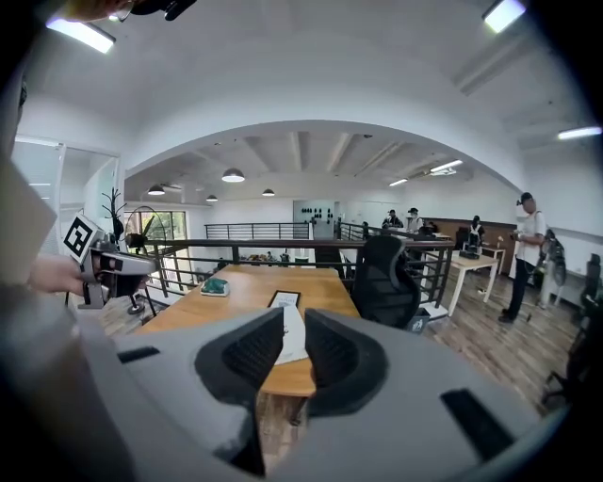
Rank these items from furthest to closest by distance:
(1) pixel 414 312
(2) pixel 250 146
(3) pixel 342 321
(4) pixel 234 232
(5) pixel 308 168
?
(4) pixel 234 232 → (5) pixel 308 168 → (2) pixel 250 146 → (1) pixel 414 312 → (3) pixel 342 321

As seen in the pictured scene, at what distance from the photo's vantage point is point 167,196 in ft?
13.60

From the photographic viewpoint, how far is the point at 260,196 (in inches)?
256.73

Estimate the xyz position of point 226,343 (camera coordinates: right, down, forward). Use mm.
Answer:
(-30, 47, 52)

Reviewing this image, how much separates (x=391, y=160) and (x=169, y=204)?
27.105ft

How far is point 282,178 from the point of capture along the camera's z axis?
20.846 ft

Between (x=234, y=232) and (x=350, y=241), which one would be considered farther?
(x=234, y=232)

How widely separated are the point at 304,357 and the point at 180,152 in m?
2.33

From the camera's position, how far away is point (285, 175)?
632.9cm

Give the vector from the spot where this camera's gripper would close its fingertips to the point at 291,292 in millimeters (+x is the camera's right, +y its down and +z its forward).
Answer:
(-3, 272, 718)

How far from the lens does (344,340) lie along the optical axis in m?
0.07

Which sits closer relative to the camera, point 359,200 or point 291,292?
point 291,292

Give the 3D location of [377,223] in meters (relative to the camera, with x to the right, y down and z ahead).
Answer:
(3.936, -0.694, 6.082)

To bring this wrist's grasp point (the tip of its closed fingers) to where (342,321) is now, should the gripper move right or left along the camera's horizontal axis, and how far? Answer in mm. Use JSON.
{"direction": "right", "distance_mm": 38}

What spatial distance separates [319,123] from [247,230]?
6.39 meters

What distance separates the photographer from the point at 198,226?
6393 mm

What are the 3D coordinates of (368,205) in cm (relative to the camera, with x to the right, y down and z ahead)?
(356.4, -154.4, 616.4)

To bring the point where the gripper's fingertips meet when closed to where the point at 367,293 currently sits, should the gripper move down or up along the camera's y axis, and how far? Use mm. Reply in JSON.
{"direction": "down", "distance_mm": 231}

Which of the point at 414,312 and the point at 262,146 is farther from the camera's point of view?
the point at 262,146

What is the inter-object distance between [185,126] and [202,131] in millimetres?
334

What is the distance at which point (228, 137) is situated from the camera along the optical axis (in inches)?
52.07

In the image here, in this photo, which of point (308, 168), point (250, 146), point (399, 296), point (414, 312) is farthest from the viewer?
point (308, 168)

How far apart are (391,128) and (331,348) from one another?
184.4 cm

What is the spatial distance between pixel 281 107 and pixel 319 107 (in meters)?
0.39

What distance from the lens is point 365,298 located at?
67.1 cm

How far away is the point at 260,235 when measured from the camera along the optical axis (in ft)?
23.01

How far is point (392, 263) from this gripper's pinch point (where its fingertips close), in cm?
49.2
